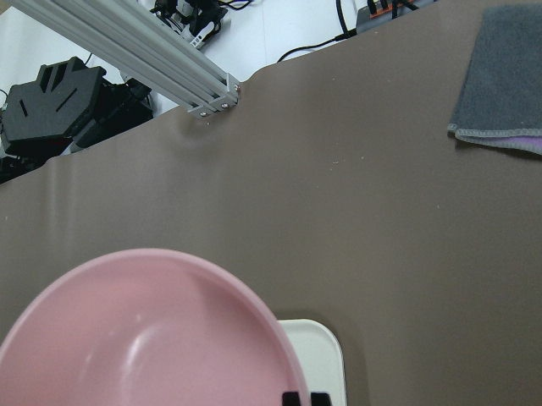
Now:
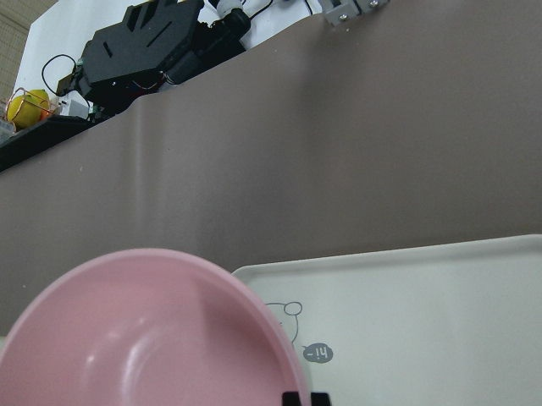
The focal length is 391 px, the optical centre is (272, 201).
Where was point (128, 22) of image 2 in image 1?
[41, 82]
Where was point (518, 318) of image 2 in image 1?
hidden
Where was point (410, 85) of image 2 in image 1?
[246, 181]
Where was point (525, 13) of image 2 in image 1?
[322, 133]
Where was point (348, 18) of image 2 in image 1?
[207, 114]
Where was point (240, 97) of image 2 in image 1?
[130, 171]
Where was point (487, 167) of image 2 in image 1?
[289, 259]
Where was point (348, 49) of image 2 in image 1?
[207, 141]
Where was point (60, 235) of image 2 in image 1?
out of view
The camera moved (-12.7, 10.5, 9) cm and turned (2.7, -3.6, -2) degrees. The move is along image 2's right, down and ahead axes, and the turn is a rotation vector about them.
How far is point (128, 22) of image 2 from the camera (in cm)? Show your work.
Same point in image 1: (41, 82)
Lens distortion: small
Without the rotation = (41, 82) rotated by (-2.7, 3.6, 2) degrees = (79, 98)
Shift in y = 98 - 22 = 76 px
Pixels from centre = 98 - 201 = -103 px
Depth = (focal length * move down - pixels from centre * move ahead) / shift = (391 * 10.5 - (-103) * 9) / 76 = (4105.5 - (-927)) / 76 = 5032.5 / 76 = 66.2 cm
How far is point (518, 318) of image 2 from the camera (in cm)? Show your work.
Same point in image 1: hidden, so can't triangulate
Estimated depth: about 26.4 cm
